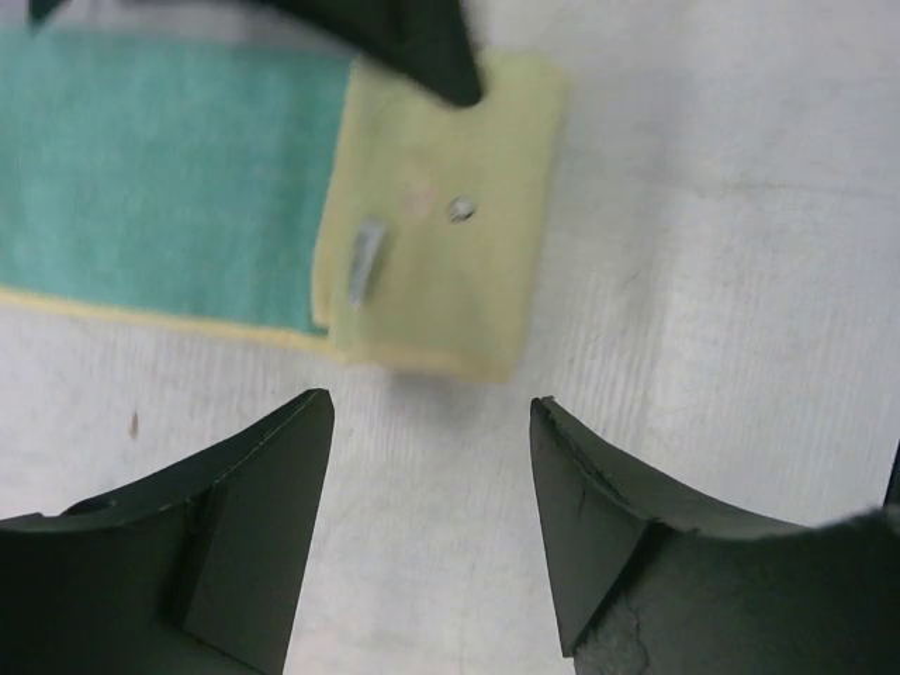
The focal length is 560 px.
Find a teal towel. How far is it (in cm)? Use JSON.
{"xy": [166, 162], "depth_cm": 23.9}
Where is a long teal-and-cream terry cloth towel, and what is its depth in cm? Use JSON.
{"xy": [191, 183], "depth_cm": 24.0}
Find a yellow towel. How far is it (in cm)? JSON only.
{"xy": [445, 310], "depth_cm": 22.0}
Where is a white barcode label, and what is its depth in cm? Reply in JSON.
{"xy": [370, 235], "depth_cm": 22.1}
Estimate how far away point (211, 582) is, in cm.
7.8
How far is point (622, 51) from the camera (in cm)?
22.7
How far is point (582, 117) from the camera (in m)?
0.232
